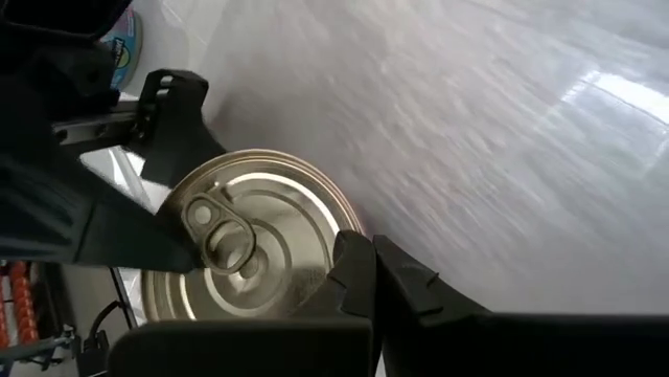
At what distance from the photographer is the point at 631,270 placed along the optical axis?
9.6cm

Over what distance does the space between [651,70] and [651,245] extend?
0.164ft

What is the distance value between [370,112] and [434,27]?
1.69 inches

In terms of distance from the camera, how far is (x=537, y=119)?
113mm

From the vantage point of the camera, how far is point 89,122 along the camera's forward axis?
156mm

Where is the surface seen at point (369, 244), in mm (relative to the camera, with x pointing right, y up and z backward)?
(8, -15, -96)

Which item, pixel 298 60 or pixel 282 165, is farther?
pixel 298 60

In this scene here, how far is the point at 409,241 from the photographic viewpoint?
13.8cm

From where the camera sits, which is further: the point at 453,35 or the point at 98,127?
the point at 98,127

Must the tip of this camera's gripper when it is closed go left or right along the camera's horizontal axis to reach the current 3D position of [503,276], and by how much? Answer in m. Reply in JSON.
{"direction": "right", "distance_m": 0.046}

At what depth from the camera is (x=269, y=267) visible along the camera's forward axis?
0.12m

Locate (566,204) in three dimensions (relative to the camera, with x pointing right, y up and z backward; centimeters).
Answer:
(7.2, -0.4, -10.7)

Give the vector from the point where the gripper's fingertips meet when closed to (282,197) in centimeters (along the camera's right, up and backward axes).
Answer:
(-3.2, 1.6, -1.7)

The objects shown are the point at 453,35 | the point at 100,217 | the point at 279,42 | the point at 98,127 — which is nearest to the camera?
the point at 100,217

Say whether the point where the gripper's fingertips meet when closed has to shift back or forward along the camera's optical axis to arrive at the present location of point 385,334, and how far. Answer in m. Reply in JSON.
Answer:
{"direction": "back", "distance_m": 0.027}

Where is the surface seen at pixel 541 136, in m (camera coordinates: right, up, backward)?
(0.067, 0.018, -0.112)

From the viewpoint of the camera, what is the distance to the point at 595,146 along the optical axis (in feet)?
0.34

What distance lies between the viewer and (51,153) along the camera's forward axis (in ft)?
0.36

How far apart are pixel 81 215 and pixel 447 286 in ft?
0.37

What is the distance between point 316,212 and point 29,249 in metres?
0.09

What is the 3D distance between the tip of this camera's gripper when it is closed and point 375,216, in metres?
0.04

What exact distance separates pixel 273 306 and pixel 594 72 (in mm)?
130

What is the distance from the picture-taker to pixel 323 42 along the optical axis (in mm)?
173

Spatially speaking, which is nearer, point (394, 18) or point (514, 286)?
point (514, 286)

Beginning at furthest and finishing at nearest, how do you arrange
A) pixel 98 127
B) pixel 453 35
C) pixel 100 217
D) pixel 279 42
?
pixel 279 42
pixel 98 127
pixel 453 35
pixel 100 217

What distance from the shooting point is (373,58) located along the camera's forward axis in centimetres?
15.4

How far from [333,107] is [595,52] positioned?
0.340 ft
